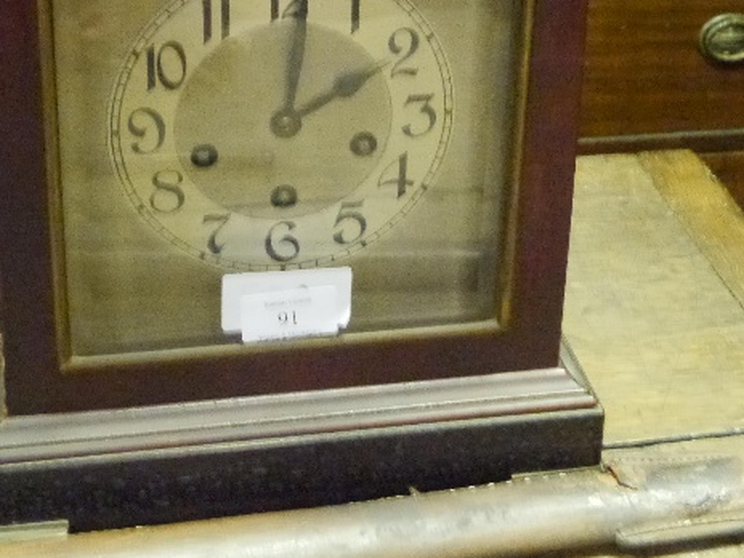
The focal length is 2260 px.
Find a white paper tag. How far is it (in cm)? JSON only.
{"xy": [287, 303], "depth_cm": 99.9}
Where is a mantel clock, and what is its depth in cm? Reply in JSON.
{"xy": [268, 2], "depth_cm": 95.9}
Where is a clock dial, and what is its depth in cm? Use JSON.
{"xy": [286, 84], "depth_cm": 97.6}
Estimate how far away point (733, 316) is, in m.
1.15
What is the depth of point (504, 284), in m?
1.01
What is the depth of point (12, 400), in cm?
99.0
